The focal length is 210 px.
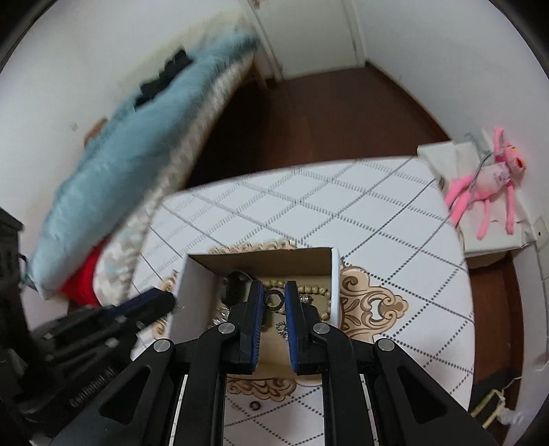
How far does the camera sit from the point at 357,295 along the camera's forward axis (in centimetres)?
22.0

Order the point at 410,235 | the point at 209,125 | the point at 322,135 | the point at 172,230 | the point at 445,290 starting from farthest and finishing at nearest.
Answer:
the point at 322,135 > the point at 209,125 > the point at 172,230 > the point at 410,235 > the point at 445,290

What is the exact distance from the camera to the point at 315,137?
1067 millimetres

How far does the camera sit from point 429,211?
0.232 metres

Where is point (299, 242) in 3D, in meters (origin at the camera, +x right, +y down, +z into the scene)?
(0.035, 0.013, 0.279)

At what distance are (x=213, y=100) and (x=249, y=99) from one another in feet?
3.485

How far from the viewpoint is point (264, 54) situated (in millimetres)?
1435

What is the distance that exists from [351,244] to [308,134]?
1.029 metres

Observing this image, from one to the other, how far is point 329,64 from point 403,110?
1025mm

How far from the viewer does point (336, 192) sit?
0.298 m

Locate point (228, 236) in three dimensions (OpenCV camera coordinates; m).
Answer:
(-0.069, 0.005, 0.326)

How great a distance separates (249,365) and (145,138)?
58.5 cm

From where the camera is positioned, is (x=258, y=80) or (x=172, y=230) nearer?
(x=172, y=230)

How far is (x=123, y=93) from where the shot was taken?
1538 mm

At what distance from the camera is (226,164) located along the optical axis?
119.3cm

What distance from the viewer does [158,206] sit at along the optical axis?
0.477 metres

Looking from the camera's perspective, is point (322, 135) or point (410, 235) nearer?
point (410, 235)
